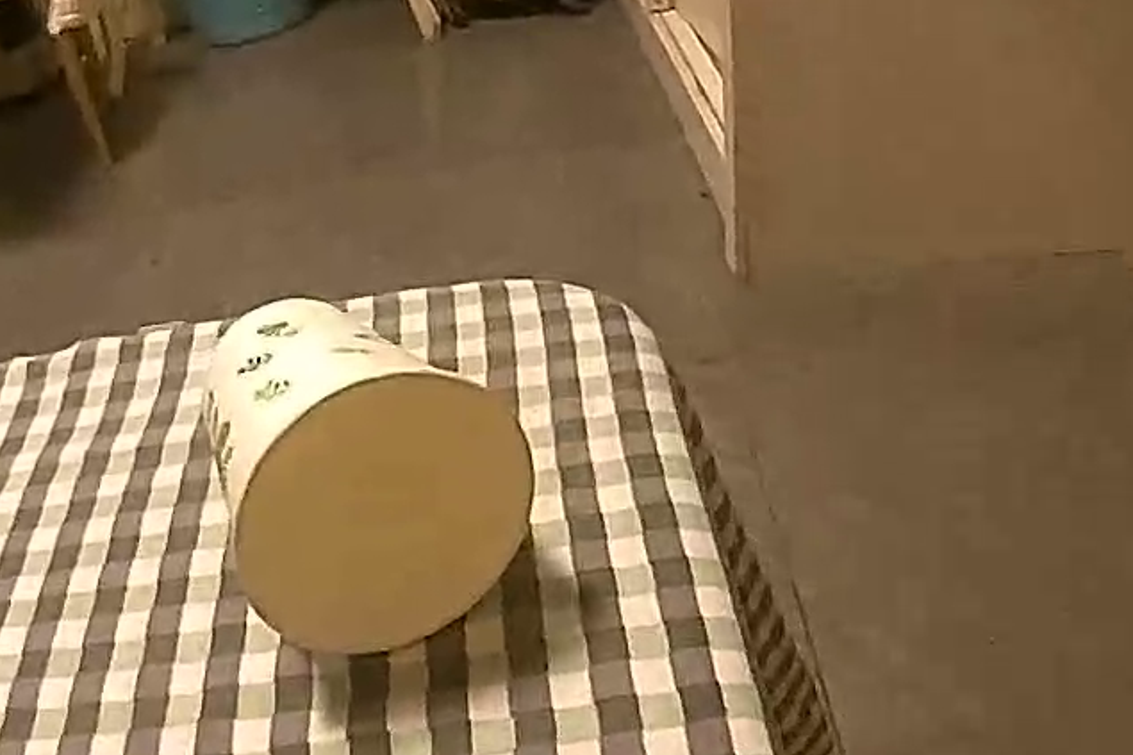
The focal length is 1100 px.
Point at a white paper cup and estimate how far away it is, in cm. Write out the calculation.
Pixel: (382, 481)
Edge pixels: (228, 495), (524, 441)
Size in pixels = √((524 - 228)² + (495 - 441)²) = 301 px
Physical size ≈ 6.8 cm
Depth = focal length · physical size / size in pixels = 1100 · 6.8 / 301 = 24.9 cm
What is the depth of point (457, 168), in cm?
163.9
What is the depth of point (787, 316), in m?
1.241
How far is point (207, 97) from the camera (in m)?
2.052
